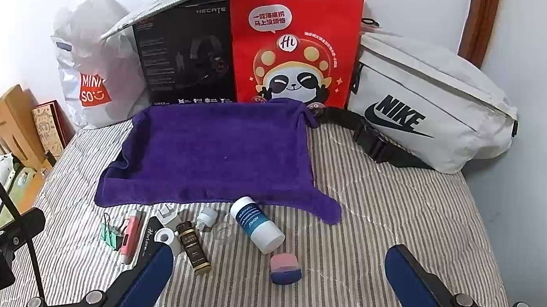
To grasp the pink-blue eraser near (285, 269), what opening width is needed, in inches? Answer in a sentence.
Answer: The true width of the pink-blue eraser near (285, 269) is 1.5 in.
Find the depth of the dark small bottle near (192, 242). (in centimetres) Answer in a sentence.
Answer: From the viewpoint of this photo, the dark small bottle near (192, 242) is 30.6 cm away.
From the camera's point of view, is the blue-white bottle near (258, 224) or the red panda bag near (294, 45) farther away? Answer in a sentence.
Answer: Between the red panda bag near (294, 45) and the blue-white bottle near (258, 224), the greater distance from the camera belongs to the red panda bag.
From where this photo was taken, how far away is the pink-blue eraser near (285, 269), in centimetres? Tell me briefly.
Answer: The pink-blue eraser near (285, 269) sits 27.7 cm from the camera.
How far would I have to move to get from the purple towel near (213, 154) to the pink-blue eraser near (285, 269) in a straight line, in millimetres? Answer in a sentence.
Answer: A string stretched from the purple towel near (213, 154) to the pink-blue eraser near (285, 269) would measure 240 mm.
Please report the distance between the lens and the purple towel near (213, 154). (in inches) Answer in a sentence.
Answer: The distance between the lens and the purple towel near (213, 154) is 16.7 in.
